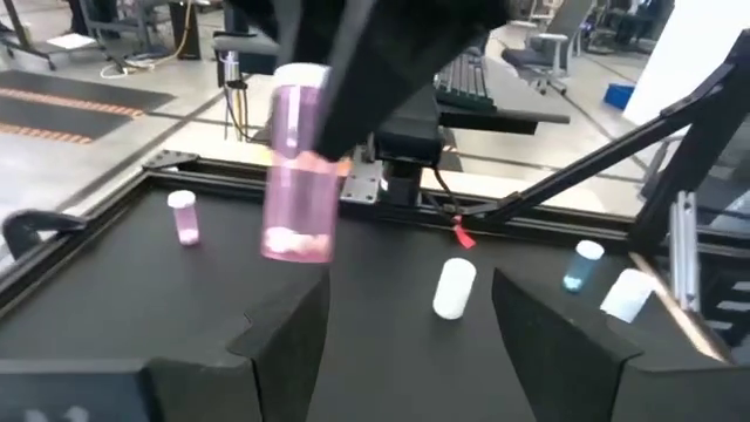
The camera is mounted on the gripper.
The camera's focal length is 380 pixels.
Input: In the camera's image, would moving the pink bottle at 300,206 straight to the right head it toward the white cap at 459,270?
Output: yes
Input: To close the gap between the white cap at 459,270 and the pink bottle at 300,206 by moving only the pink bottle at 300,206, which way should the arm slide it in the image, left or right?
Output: right
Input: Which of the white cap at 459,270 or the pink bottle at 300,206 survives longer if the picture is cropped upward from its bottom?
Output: the pink bottle
